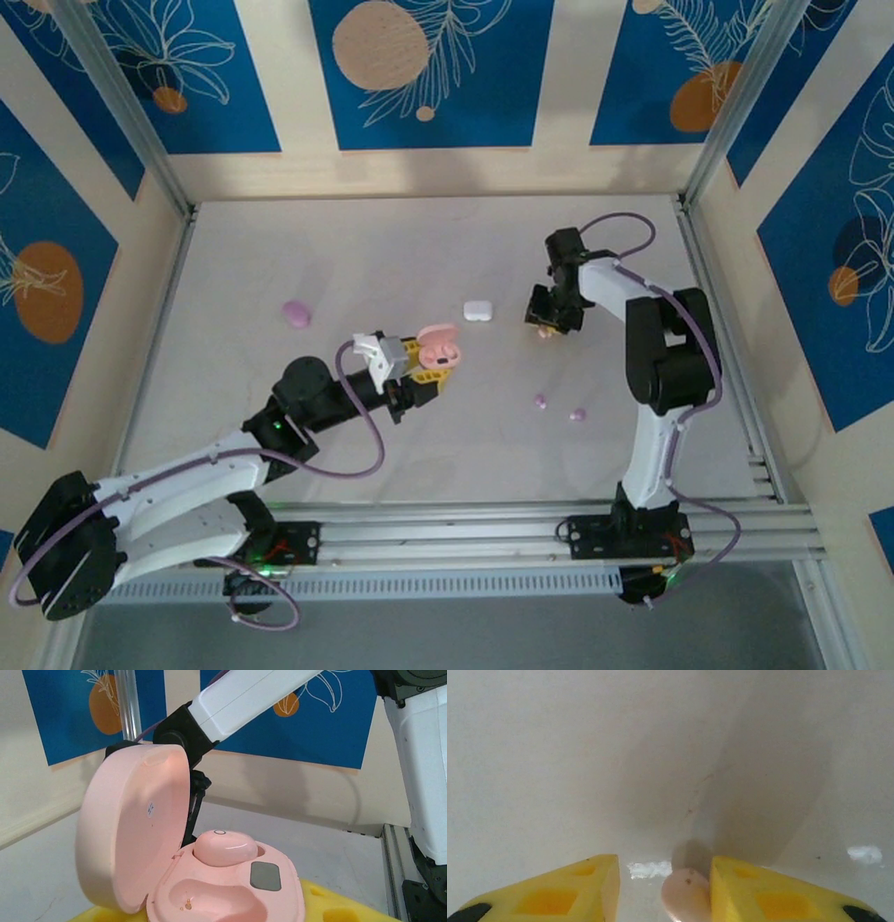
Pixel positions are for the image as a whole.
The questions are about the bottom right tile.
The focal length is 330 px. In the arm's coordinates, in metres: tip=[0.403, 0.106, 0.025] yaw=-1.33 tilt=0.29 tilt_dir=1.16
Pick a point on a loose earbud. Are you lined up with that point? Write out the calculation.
Loose earbud: at (687, 902)
Spot straight below the gripper: (671, 851)
Offset right in the picture ≈ 0.008 m
Offset up in the picture ≈ -0.007 m
Picture right, in the arm's axes = (cos(yaw), sin(yaw)) = (cos(-1.33), sin(-1.33)) = (0.238, -0.971)
Picture up, in the arm's axes = (-sin(yaw), cos(yaw)) = (0.971, 0.238)
Move = offset right × picture right + offset up × picture up = 0.008 × (0.238, -0.971) + (-0.007) × (0.971, 0.238) = (-0.005, -0.009) m
Target = tip + move = (0.403, 0.106) + (-0.005, -0.009) = (0.398, 0.097) m
Distance to move = √((-0.005)² + (-0.009)²) = 0.010 m
Lined up (within 0.02 m)? 0.010 < 0.02, so yes
